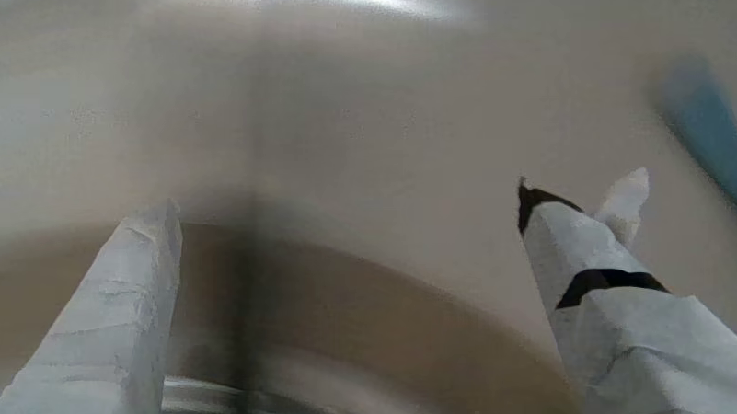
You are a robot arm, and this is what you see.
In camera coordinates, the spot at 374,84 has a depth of 0.22 m.
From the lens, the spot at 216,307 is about 0.17 m away.
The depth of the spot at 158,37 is 0.20 m.
